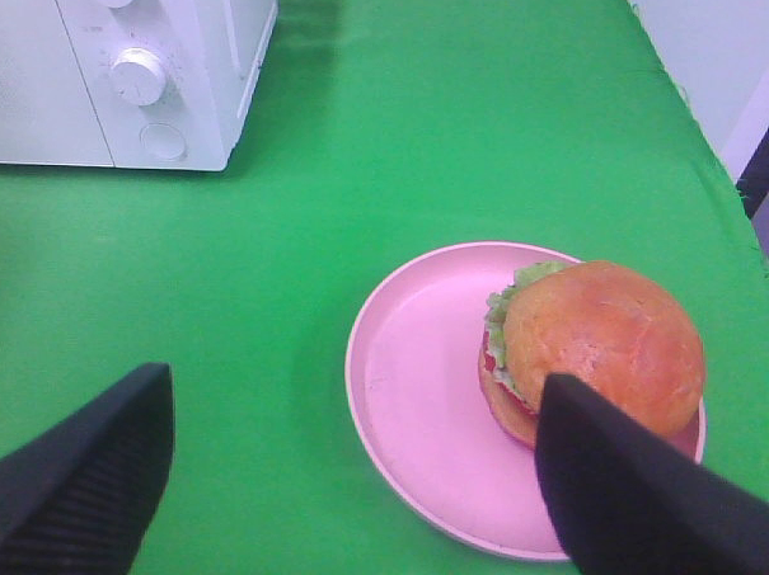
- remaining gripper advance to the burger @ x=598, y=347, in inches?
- 7 in
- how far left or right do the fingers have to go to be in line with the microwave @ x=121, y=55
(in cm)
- 16 cm to the left
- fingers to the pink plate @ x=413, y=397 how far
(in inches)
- 11 in
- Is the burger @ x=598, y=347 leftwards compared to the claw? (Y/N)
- N
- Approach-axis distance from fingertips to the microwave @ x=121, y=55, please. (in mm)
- 371 mm
